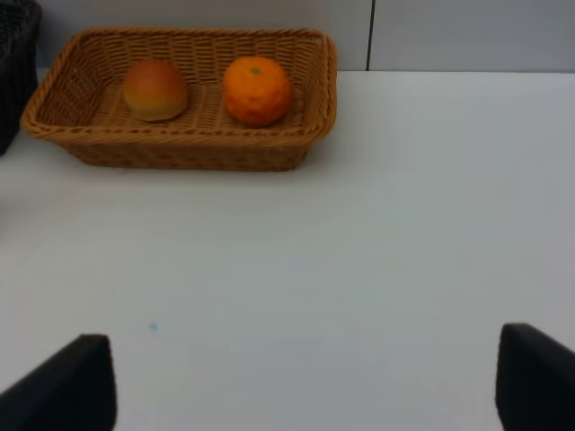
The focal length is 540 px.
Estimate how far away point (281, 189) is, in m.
0.530
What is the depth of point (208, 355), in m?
0.411
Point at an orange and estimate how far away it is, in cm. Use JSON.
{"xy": [258, 96], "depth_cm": 53.8}
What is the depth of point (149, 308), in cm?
44.3
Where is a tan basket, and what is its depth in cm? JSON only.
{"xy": [78, 111], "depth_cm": 58.0}
